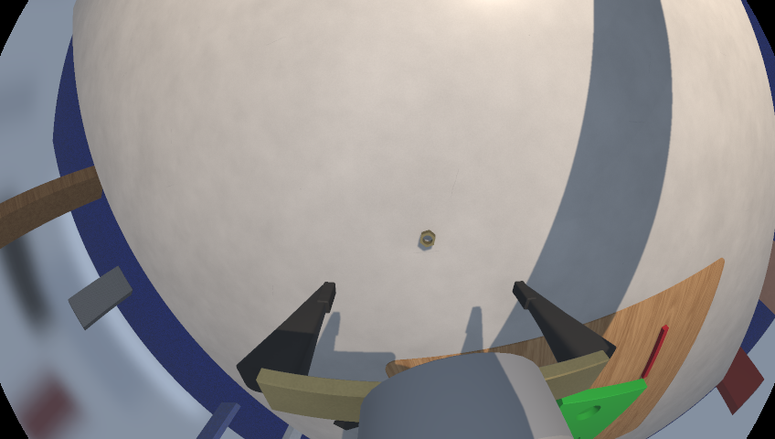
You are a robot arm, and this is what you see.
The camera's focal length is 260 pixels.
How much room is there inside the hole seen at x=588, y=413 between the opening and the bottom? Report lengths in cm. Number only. 1
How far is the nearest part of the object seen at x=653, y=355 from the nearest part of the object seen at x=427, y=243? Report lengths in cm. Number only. 30
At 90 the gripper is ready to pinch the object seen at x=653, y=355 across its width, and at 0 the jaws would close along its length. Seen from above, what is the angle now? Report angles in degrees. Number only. 70
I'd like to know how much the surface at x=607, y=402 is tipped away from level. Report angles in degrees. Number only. 0
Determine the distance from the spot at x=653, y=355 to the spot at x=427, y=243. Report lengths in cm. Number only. 33
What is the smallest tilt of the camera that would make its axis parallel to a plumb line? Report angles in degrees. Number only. 23
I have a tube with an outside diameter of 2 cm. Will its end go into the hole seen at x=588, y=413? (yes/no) yes
